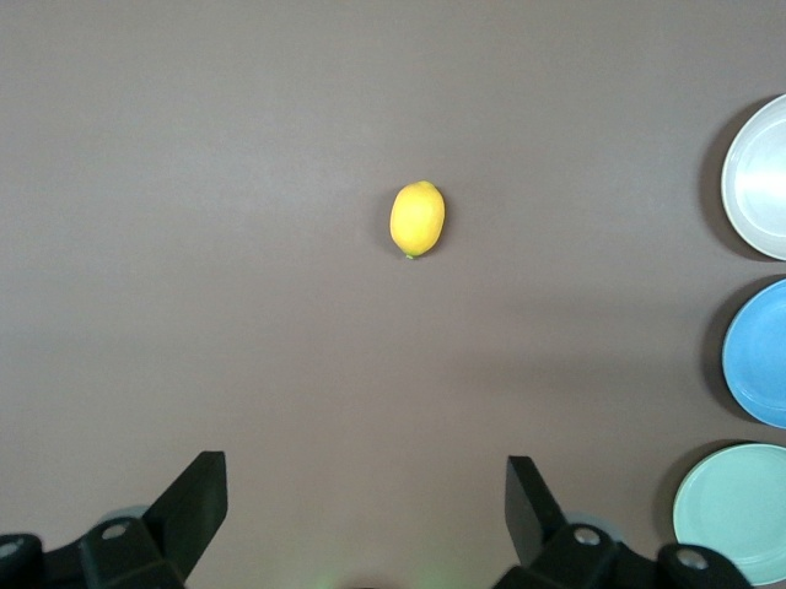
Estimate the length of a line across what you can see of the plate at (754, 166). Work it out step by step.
Physical size: about 15.2 cm
Edge pixels: (753, 115), (753, 247)
Size in pixels = 247 - 115 = 132 px
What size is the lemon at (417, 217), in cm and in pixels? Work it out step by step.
Physical size: about 8.5 cm
Edge pixels: (417, 182), (417, 255)
Size in pixels = 255 - 182 = 73 px
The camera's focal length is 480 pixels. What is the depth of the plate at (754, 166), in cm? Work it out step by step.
Depth = focal length * physical size / size in pixels = 480 * 15.2 / 132 = 55.3 cm
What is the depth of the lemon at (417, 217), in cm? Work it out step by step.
Depth = focal length * physical size / size in pixels = 480 * 8.5 / 73 = 55.9 cm
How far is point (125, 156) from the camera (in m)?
0.607
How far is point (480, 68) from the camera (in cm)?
57.1
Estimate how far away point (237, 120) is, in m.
0.593
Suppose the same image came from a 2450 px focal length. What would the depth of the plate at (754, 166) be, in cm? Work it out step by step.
Depth = focal length * physical size / size in pixels = 2450 * 15.2 / 132 = 282.1 cm
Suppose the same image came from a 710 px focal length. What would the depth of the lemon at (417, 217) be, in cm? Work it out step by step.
Depth = focal length * physical size / size in pixels = 710 * 8.5 / 73 = 82.7 cm
